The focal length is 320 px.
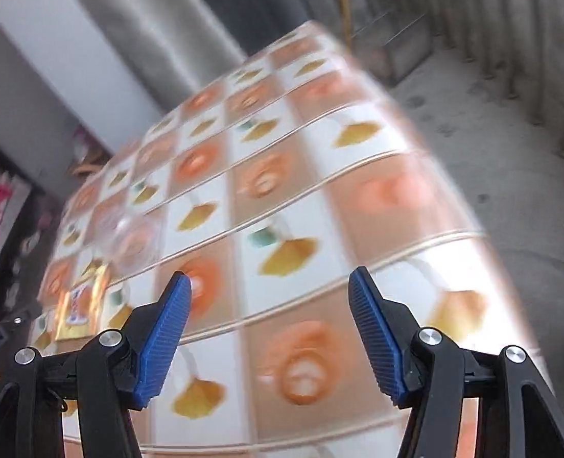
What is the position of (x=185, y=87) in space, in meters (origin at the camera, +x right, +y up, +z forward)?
(-0.283, 0.413, 0.826)

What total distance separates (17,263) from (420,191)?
264.9cm

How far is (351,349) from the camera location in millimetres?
184

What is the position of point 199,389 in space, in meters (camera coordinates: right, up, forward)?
(-0.062, -0.125, 0.216)

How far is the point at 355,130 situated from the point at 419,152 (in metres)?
0.068

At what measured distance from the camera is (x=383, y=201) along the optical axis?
0.234 m

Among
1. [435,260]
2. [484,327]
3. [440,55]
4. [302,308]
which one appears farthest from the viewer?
[440,55]

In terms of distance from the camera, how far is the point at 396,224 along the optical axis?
0.217m

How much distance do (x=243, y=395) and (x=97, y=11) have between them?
985 mm

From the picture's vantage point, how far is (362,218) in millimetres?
235

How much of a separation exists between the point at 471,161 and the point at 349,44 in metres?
0.678

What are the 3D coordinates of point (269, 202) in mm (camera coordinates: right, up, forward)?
(-11, 25, 297)

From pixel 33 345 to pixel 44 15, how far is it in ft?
3.054

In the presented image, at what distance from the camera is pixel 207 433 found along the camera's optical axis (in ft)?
0.624

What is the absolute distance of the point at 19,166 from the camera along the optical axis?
167.1 centimetres

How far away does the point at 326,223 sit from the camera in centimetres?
24.9

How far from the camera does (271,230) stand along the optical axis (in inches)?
10.86

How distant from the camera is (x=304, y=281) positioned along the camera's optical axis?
23.0 cm

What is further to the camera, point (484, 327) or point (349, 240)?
point (349, 240)

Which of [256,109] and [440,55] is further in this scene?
[440,55]

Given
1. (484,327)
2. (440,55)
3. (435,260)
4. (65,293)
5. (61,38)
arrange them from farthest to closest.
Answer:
(440,55)
(61,38)
(65,293)
(435,260)
(484,327)

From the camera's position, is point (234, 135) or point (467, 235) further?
point (234, 135)
